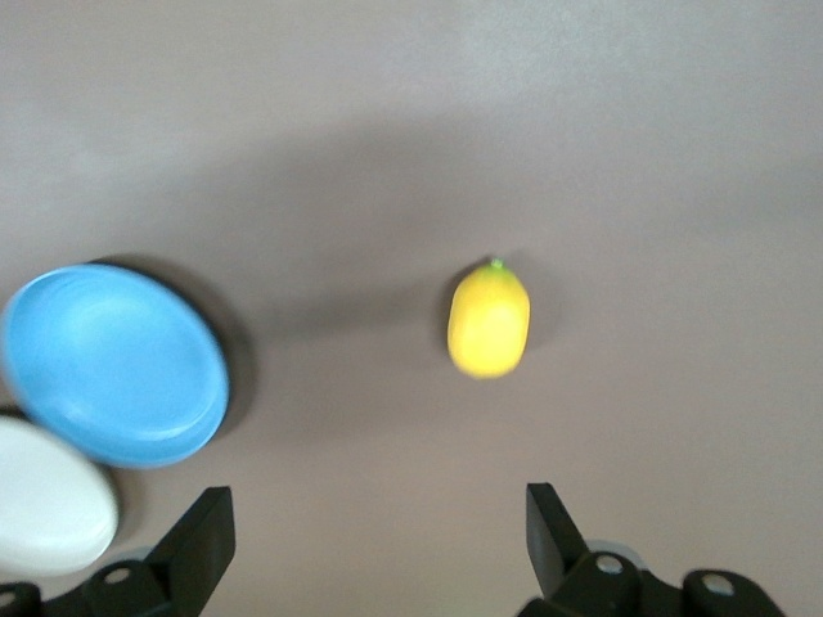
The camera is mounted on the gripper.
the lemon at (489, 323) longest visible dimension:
8.7 cm
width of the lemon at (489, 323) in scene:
5.9 cm
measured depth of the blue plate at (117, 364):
44.9 cm
